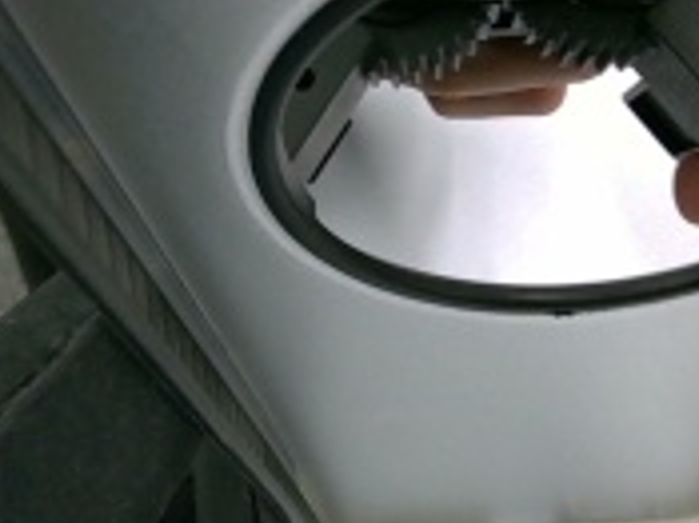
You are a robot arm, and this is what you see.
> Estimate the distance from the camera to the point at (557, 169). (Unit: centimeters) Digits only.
30.9
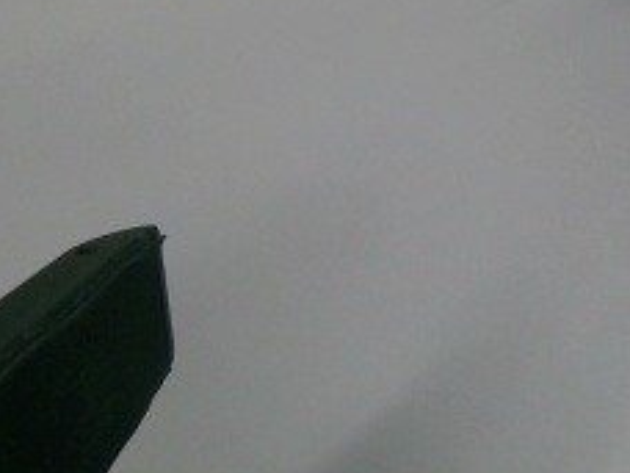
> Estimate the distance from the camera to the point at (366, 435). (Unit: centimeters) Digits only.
15.5
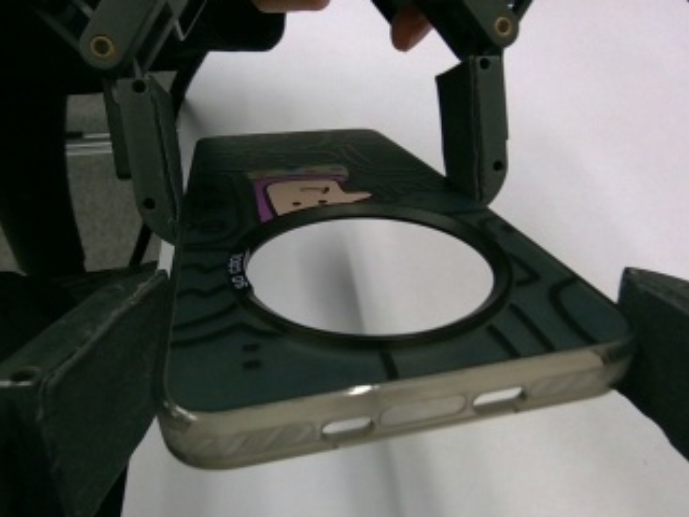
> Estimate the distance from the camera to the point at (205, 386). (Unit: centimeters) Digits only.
6.9
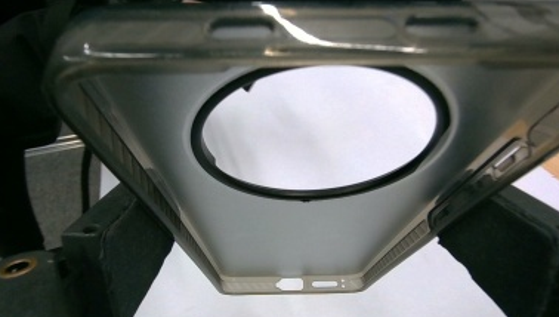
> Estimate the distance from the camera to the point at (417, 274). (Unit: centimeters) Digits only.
28.5
